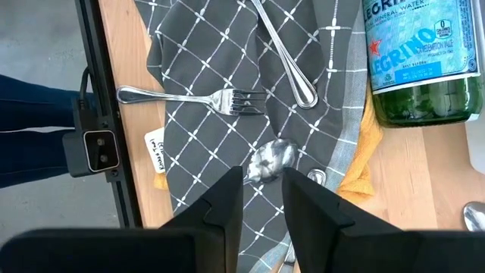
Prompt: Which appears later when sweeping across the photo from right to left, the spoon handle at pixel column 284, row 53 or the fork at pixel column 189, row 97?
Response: the fork

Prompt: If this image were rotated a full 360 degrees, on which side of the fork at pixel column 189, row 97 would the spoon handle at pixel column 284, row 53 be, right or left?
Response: right

